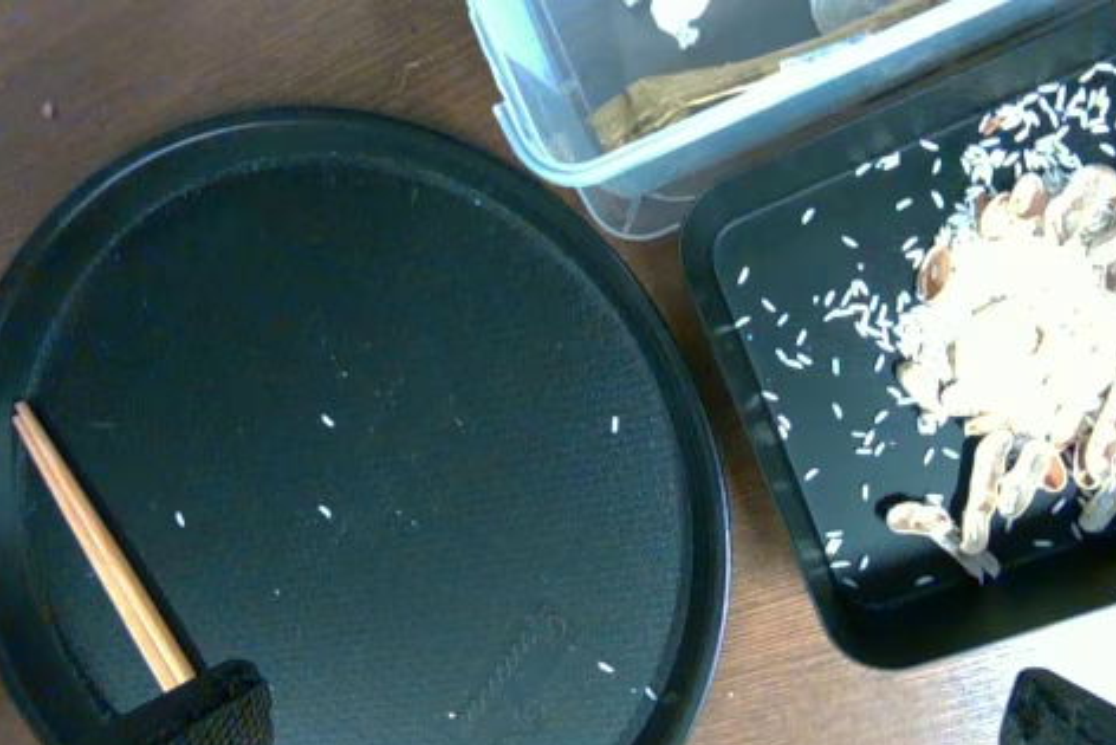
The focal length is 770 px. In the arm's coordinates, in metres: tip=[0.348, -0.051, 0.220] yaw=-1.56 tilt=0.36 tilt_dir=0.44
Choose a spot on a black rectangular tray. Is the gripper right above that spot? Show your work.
Black rectangular tray: pixel (909, 613)
Spot straight below the gripper: (717, 459)
Error right in the picture: about 0.077 m
Error up in the picture: about -0.060 m
Picture right, in the arm's axes = (cos(yaw), sin(yaw)) = (cos(-1.56), sin(-1.56)) = (0.011, -1.000)
Picture up, in the arm's axes = (-sin(yaw), cos(yaw)) = (1.000, 0.011)
Move = error right * picture right + error up * picture up = 0.077 * (0.011, -1.000) + (-0.060) * (1.000, 0.011) = (-0.059, -0.078) m
New position = tip + move = (0.348, -0.051) + (-0.059, -0.078) = (0.289, -0.129) m
Length of the move = sqrt((-0.059)^2 + (-0.078)^2) = 0.098 m
Lined up (within 0.02 m)? 0.098 >= 0.02, so no
